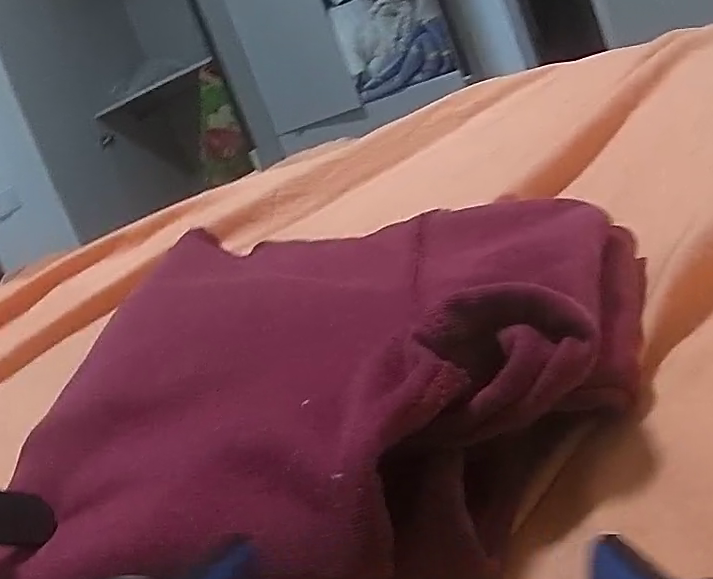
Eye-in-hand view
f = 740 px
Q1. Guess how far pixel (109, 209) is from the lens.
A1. 314 centimetres

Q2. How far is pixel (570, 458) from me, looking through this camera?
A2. 21 centimetres

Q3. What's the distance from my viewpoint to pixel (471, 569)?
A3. 18 centimetres

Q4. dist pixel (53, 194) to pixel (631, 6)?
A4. 227 centimetres

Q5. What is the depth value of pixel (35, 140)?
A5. 285 centimetres

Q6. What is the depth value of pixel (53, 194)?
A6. 287 centimetres

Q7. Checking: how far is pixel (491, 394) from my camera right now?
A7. 19 centimetres

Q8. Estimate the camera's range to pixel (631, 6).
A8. 215 centimetres

